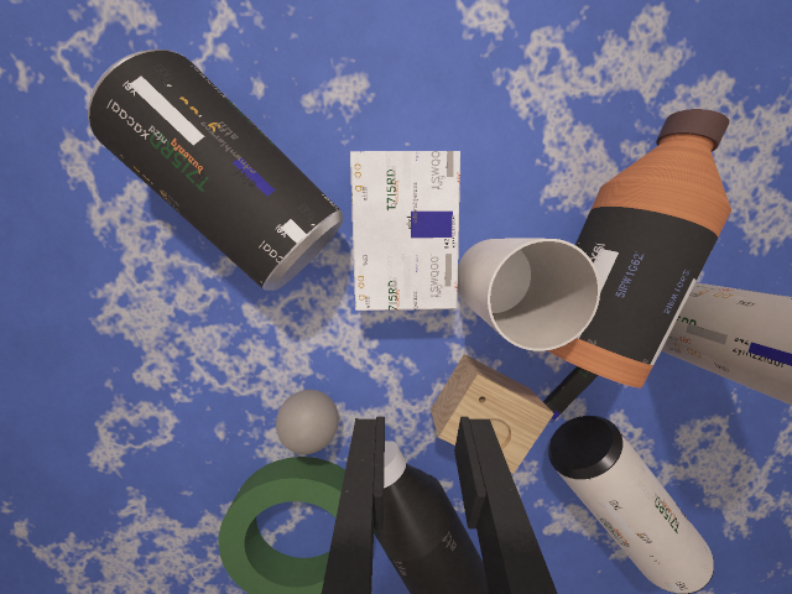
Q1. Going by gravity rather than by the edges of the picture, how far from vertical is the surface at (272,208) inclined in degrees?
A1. 71 degrees

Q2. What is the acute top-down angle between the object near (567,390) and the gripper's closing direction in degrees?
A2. 51 degrees

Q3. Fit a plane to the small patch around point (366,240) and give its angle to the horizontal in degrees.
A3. 0 degrees

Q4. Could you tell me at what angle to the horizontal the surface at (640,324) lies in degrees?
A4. 6 degrees

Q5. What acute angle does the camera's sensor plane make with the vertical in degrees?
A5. 79 degrees

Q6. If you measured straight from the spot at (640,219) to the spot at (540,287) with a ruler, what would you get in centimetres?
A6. 7 centimetres

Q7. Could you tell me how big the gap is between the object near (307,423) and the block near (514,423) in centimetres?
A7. 7 centimetres

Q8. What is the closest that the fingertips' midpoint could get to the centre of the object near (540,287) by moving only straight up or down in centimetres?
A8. 7 centimetres

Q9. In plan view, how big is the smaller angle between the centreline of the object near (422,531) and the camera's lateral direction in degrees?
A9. 64 degrees

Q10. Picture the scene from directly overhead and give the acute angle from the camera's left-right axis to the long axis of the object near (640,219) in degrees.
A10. 71 degrees

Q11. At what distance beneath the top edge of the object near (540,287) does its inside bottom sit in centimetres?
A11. 8 centimetres

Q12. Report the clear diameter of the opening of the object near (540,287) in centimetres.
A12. 5 centimetres

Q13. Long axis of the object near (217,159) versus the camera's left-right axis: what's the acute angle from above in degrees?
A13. 45 degrees

